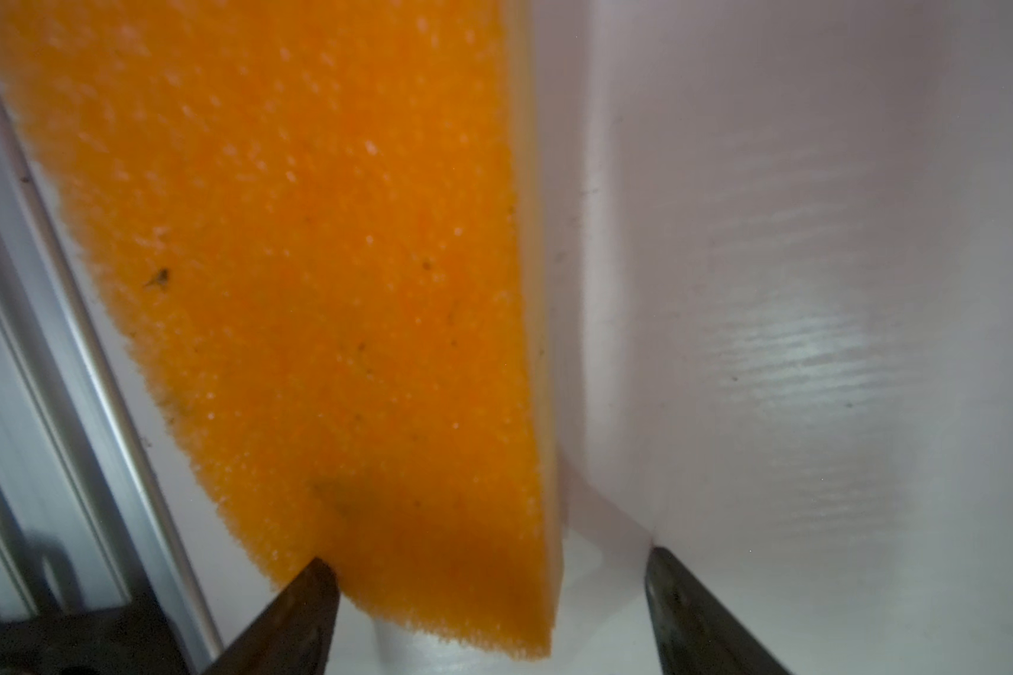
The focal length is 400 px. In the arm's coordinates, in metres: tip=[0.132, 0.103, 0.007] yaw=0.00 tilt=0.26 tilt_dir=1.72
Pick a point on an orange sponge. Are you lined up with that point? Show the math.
Orange sponge: at (301, 276)
Going straight down, the gripper lands at: (489, 561)
Error right in the image ≈ -0.034 m
Error up in the image ≈ 0.066 m
Image right, in the arm's axes = (cos(yaw), sin(yaw)) = (cos(0.00), sin(0.00)) = (1.000, 0.000)
Image up, in the arm's axes = (-sin(yaw), cos(yaw)) = (0.000, 1.000)
Move = error right × image right + error up × image up = -0.034 × (1.000, 0.000) + 0.066 × (0.000, 1.000) = (-0.034, 0.066) m
Target = tip + move = (0.132, 0.103) + (-0.034, 0.066) = (0.098, 0.169) m
Distance to move = √((-0.034)² + 0.066²) = 0.074 m
Lined up (within 0.02 m)? 0.074 ≥ 0.02, so no
